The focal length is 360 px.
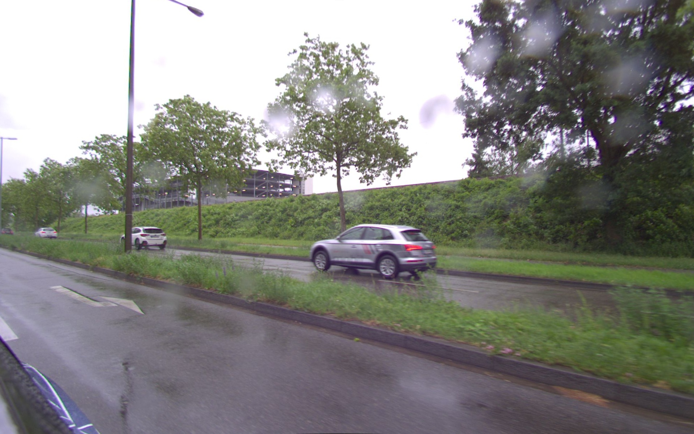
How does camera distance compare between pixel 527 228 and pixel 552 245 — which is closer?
pixel 552 245

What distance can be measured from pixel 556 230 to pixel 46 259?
2771 cm

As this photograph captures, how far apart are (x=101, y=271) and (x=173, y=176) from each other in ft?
65.6

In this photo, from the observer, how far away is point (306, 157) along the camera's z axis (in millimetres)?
19805

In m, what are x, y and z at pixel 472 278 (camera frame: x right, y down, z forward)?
(4.18, 1.94, 11.54)

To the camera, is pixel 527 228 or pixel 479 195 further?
pixel 479 195

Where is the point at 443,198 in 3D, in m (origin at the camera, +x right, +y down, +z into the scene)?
(9.16, -1.47, 32.32)

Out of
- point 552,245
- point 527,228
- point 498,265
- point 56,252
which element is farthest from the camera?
point 527,228

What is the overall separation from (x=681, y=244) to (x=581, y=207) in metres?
5.78

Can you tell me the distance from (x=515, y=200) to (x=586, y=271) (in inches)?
721

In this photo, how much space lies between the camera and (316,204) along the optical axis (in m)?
43.8

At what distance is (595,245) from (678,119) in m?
7.74

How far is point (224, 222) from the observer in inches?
2005

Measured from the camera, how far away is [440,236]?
1100 centimetres

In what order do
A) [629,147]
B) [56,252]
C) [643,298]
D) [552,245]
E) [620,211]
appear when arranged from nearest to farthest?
[643,298], [56,252], [620,211], [629,147], [552,245]

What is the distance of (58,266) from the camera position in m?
14.1

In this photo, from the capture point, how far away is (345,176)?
21531mm

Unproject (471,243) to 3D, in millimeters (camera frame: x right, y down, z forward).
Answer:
(8792, 1855, 24398)

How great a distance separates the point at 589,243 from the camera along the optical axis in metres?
20.1

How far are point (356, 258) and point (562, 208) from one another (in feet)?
47.9

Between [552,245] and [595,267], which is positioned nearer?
[595,267]

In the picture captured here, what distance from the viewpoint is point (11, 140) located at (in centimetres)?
3605

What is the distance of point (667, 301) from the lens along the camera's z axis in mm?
8616
